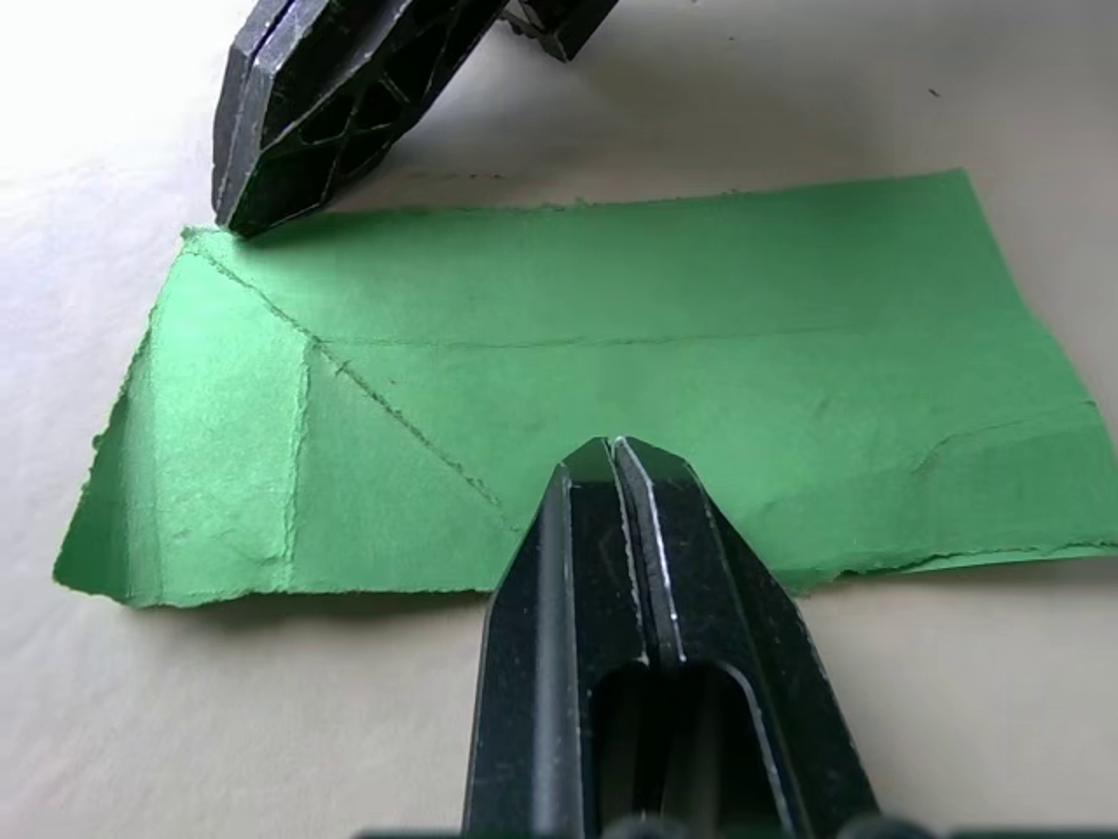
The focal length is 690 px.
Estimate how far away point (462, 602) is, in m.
0.091
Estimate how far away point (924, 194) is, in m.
0.130
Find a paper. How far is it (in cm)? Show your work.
Pixel: (699, 402)
Endpoints: (99, 436), (1071, 368)
Apparent span = √((1071 - 99)² + (436 - 368)²) = 974 px
True span ≈ 15.2 cm
Depth = focal length · true span / apparent span = 690 · 15.2 / 974 = 10.8 cm
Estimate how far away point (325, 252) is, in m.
0.120
